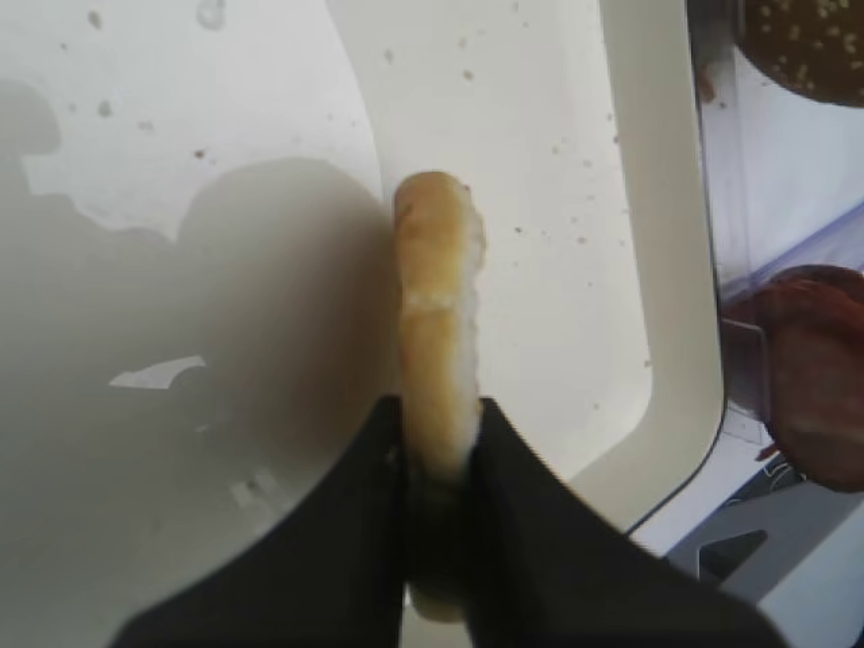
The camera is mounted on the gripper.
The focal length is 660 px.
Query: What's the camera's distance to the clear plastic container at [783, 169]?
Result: 0.271 meters.
